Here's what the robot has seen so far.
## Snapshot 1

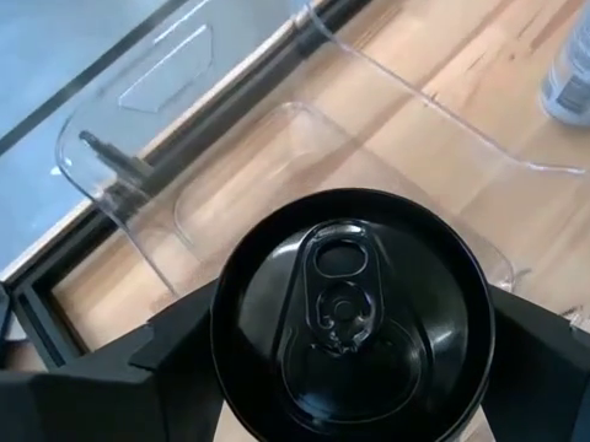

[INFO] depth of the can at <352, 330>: 3.0 in
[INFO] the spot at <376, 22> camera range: 13.4 in
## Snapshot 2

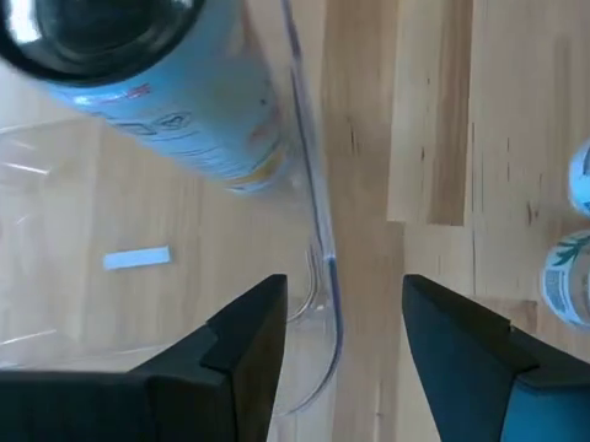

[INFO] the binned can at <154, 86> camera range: 3.3 in
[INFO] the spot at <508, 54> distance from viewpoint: 8.9 in
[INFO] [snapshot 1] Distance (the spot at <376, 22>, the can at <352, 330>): 13.1 in
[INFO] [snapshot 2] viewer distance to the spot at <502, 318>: 3.0 in
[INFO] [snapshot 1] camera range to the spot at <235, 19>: 14.3 in
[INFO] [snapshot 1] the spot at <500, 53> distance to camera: 12.1 in
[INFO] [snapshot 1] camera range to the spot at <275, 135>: 12.7 in
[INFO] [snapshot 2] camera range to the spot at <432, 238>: 8.8 in
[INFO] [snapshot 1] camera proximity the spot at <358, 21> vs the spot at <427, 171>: the spot at <427, 171>
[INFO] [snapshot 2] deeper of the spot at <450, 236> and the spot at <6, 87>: the spot at <6, 87>
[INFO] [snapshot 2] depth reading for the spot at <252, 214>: 9.3 in
